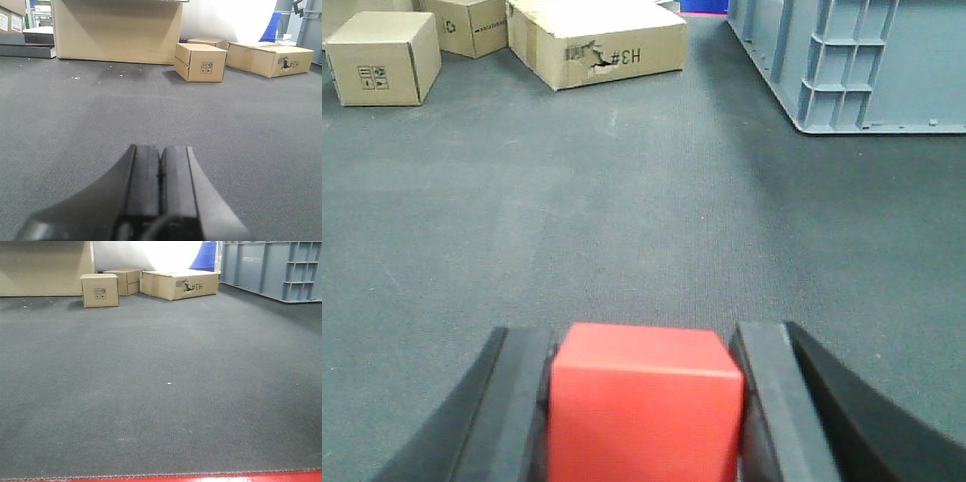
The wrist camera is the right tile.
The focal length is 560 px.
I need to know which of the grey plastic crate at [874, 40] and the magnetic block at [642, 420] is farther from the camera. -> the grey plastic crate
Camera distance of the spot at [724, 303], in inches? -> 20 inches
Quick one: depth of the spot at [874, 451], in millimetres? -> 70 millimetres
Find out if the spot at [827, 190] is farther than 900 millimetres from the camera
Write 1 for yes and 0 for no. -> 0
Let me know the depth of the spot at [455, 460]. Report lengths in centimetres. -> 7 centimetres
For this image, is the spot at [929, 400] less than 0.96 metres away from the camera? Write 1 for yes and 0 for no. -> 1
